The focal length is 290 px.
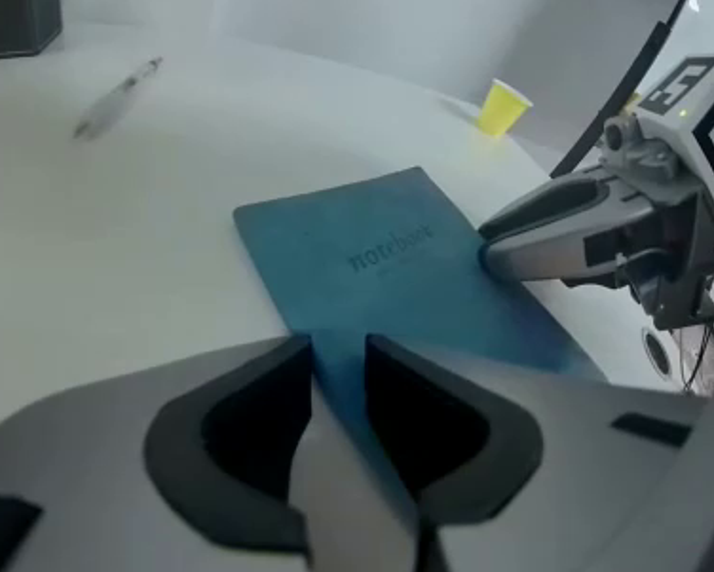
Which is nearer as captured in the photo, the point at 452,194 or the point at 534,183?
the point at 452,194

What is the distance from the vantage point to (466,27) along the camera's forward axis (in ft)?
1.54

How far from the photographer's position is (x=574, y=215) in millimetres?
141

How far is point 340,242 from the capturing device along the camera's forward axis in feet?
0.48

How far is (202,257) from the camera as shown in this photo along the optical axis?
0.13 meters

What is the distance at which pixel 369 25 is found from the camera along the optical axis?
0.43 meters

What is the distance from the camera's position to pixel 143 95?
15.6cm

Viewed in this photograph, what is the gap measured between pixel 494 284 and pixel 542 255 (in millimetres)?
32

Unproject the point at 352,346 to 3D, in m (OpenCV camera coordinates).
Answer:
(-0.002, 0.027, 0.132)

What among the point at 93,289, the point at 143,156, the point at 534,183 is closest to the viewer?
the point at 93,289

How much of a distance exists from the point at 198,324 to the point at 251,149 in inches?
4.96

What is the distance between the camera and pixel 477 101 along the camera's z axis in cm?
67.7

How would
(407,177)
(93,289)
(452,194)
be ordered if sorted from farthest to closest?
(452,194)
(407,177)
(93,289)

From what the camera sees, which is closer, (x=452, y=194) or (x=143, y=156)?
(x=143, y=156)

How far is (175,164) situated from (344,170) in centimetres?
11.8

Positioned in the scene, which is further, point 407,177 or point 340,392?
point 407,177

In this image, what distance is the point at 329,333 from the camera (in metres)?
0.13

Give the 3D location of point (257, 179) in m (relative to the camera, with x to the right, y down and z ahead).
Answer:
(-0.063, -0.064, 0.163)

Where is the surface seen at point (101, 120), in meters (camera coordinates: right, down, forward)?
(-0.177, -0.101, 0.131)

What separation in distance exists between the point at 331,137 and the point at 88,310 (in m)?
0.21

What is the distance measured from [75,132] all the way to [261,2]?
0.46 m

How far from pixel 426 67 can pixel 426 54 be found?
0.119 feet

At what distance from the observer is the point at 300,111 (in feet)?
0.73
